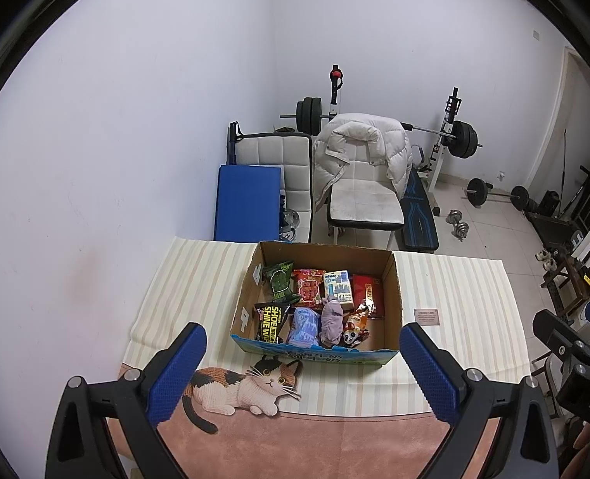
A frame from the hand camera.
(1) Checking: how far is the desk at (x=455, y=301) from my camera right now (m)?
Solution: Approximately 0.531 meters
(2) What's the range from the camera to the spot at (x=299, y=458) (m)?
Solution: Approximately 0.318 meters
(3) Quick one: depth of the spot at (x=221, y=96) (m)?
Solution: Approximately 0.892 meters
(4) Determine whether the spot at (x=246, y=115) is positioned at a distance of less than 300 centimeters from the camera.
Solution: Yes
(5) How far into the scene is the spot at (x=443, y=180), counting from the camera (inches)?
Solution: Approximately 82.8 inches
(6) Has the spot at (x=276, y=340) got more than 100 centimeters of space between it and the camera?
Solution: No
